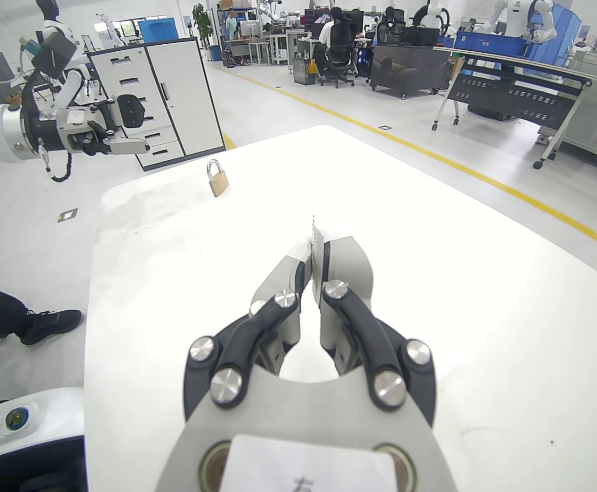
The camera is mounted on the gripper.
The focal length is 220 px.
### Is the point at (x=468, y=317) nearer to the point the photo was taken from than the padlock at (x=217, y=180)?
Yes

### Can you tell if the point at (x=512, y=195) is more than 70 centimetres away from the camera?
Yes

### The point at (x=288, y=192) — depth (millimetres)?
424 millimetres

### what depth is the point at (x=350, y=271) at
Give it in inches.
3.9 inches

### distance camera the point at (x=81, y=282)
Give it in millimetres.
1174 millimetres

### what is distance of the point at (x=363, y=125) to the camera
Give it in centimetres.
274.4 centimetres

